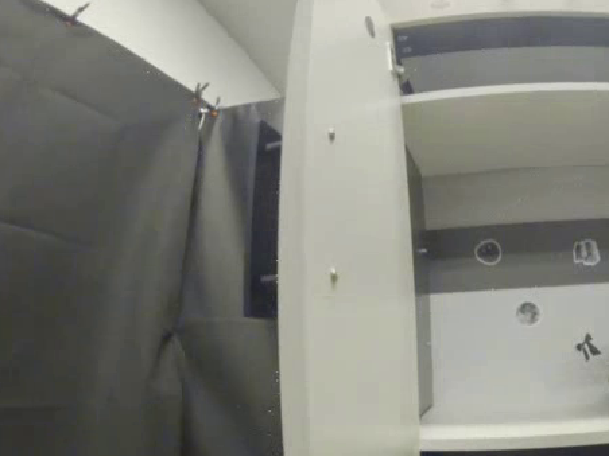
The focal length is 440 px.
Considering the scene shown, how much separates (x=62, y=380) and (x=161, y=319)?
0.355 meters

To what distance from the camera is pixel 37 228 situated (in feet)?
2.873

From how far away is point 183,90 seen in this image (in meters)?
1.494

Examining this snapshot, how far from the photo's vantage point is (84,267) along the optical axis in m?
0.964

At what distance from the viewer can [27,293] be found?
0.808 metres

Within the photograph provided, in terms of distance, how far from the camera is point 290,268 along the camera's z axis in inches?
8.09

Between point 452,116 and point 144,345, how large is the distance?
3.073 ft

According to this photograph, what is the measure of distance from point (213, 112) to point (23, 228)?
0.851 m

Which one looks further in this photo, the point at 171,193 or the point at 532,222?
the point at 171,193

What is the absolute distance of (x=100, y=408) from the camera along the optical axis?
0.857m

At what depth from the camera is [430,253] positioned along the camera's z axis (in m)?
0.710

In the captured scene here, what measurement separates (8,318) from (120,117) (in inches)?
28.72

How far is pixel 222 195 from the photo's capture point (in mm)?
1315

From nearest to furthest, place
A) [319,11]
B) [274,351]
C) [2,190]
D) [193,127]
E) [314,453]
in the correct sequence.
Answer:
[314,453] → [319,11] → [2,190] → [274,351] → [193,127]

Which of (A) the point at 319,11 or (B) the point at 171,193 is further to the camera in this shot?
(B) the point at 171,193

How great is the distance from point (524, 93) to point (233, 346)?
944 mm

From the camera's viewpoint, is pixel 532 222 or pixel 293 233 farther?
pixel 532 222

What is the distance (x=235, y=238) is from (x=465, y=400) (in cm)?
83.4

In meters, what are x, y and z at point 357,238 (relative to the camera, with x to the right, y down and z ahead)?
(0.035, 0.008, 0.285)

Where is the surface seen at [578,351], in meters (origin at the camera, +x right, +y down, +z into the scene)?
(0.418, 0.199, 0.534)

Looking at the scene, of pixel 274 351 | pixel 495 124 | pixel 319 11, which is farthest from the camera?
pixel 274 351

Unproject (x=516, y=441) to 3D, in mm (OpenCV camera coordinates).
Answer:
(201, 226, 324)

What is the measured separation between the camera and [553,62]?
0.604 m
